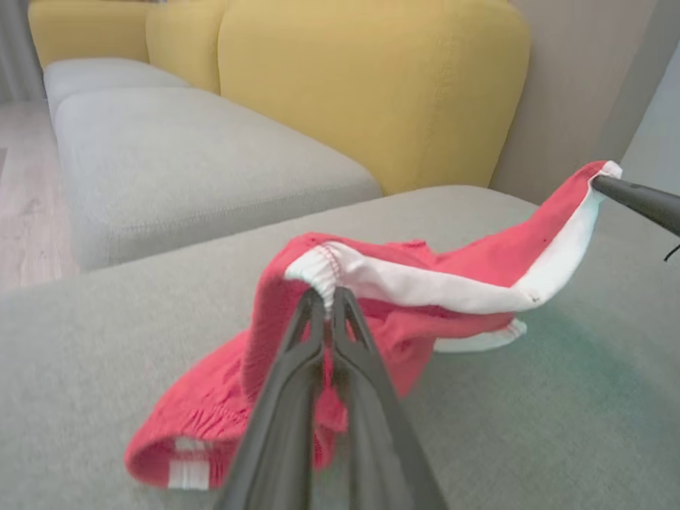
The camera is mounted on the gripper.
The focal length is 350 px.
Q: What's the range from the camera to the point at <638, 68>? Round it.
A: Around 0.70 m.
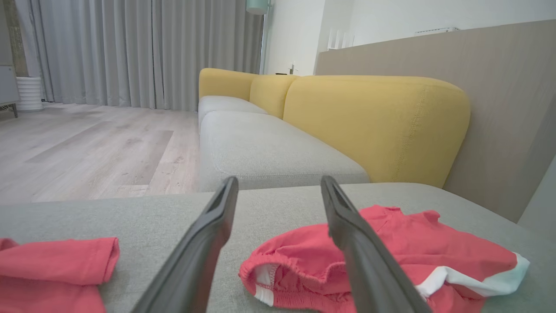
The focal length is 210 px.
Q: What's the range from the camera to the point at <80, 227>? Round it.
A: Around 0.27 m.
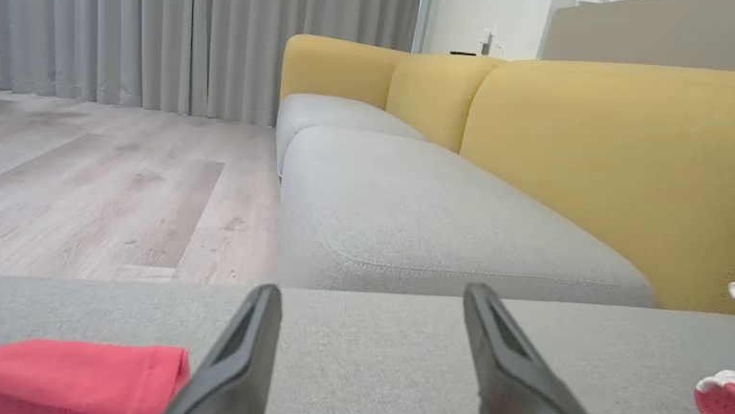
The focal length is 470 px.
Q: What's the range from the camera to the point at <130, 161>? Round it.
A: Around 2.07 m.
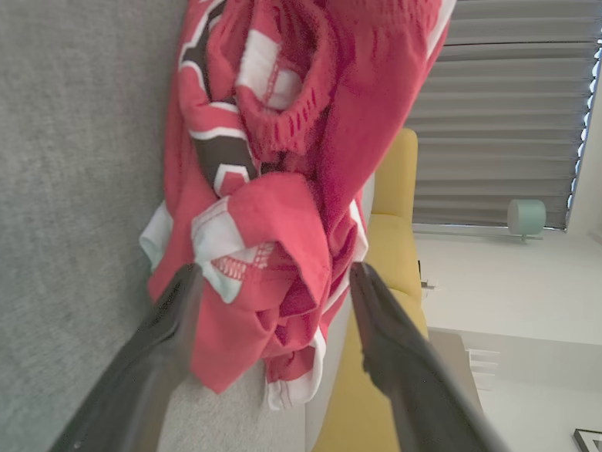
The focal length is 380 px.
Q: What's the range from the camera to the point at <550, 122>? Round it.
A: Around 3.30 m.
